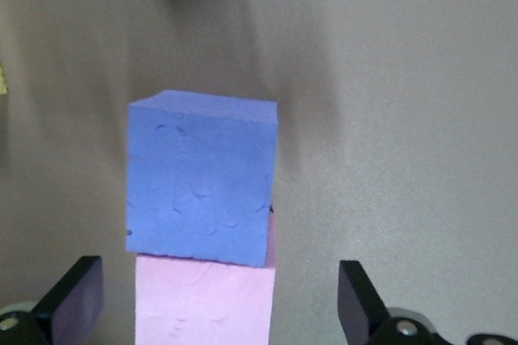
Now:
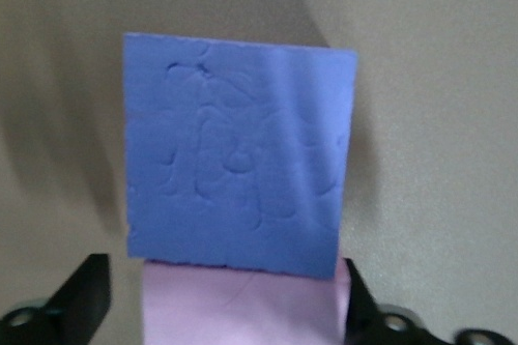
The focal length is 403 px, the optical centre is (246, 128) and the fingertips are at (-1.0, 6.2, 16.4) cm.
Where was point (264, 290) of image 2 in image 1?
[219, 274]
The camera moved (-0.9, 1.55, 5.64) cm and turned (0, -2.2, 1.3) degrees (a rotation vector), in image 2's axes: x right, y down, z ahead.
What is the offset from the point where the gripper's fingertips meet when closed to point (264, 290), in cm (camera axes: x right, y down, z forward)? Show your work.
Same point in image 1: (219, 274)
Lens distortion: small
Corrected for the turn = (219, 274) rotated by (0, 2.2, -1.3) degrees = (238, 274)
Disparity in x = 238 - 264 = -26 px
Pixels from centre = 238 - 246 = -8 px
Depth = (focal length · move right - pixels from centre · move ahead) / disparity = (403 · (-0.9) - (-8) · 5.64) / (-26) = (-362.7 - (-45.12)) / (-26) = -317.58 / (-26) = 12.2 cm
Right of the camera = (x - centre x) · depth / focal length = (264 - 246) · 12.2 / 403 = 0.5 cm
Down from the camera = (y - centre y) · depth / focal length = (290 - 128) · 12.2 / 403 = 4.9 cm
Offset = (right, down, depth) - fingertips = (0.5, 4.9, 12.2) - (-1.0, 6.2, 16.4) = (1.5, -1.3, -4.2) cm
Is that point where the fingertips would close? maybe
